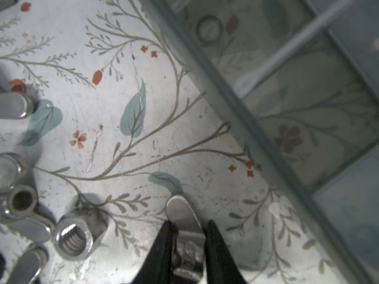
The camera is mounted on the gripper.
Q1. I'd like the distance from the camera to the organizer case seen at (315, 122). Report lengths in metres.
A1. 0.09 metres

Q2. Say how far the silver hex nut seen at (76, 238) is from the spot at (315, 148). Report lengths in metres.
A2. 0.15 metres

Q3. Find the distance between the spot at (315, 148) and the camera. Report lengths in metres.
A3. 0.09 metres

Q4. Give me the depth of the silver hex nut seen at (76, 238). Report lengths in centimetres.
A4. 9 centimetres

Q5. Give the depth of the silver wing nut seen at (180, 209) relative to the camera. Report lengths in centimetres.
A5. 9 centimetres

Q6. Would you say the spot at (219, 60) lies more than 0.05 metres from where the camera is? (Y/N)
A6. Y

